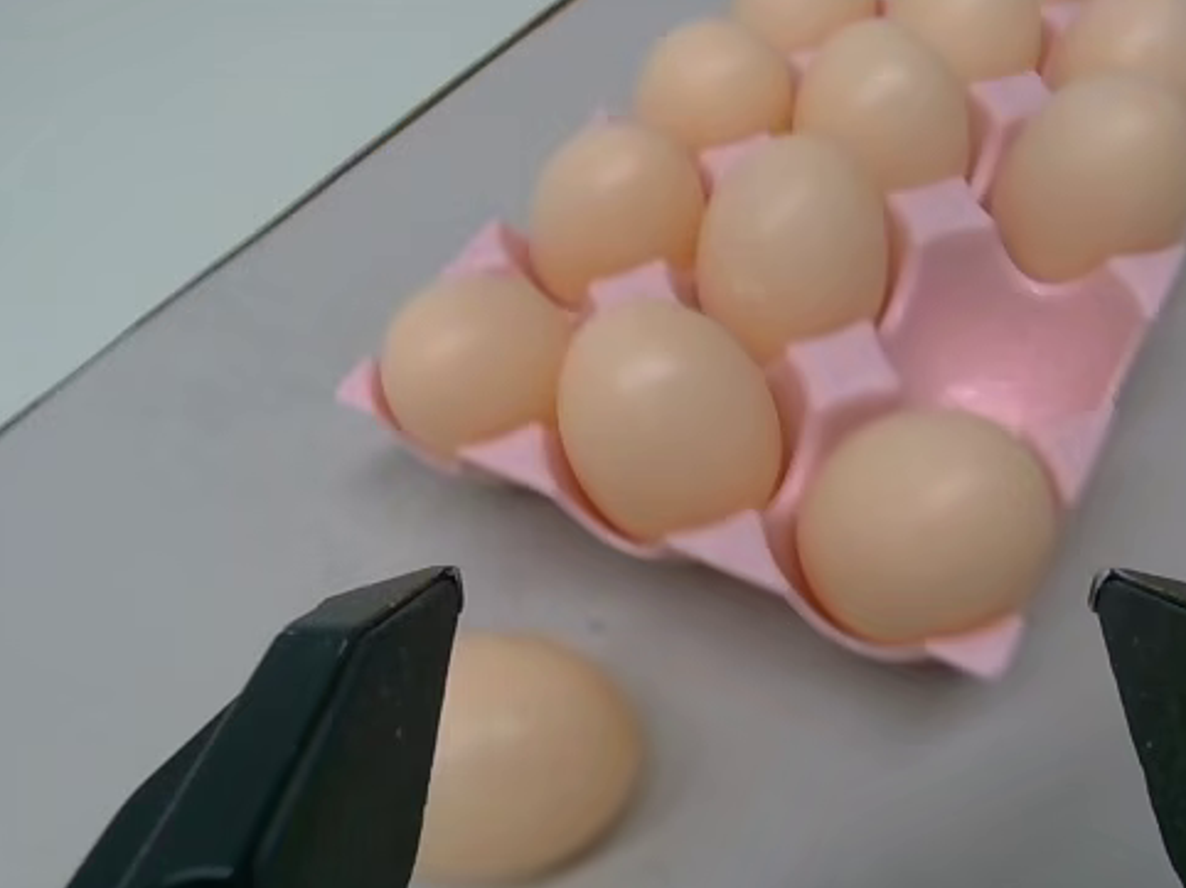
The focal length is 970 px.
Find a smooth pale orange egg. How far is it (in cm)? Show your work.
Position in the image: (879, 94)
Edge pixels: (818, 56), (968, 159)
Size in the image = √((968 - 818)² + (159 - 56)²) = 182 px
Actual size ≈ 3.9 cm
Distance = focal length · actual size / size in the image = 970 · 3.9 / 182 = 20.8 cm
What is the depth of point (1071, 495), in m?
0.157
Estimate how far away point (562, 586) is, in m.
0.192
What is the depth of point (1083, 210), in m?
0.186
